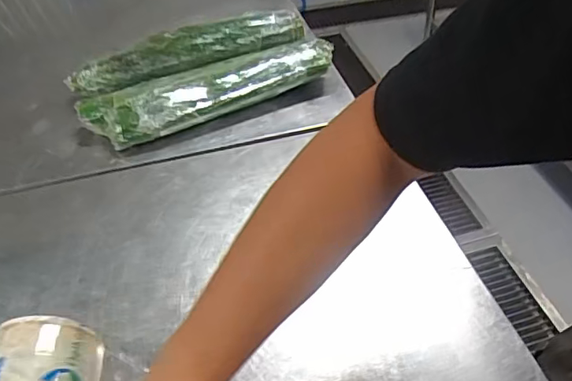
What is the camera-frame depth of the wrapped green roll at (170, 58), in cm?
78.9
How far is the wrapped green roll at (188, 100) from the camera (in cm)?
75.9
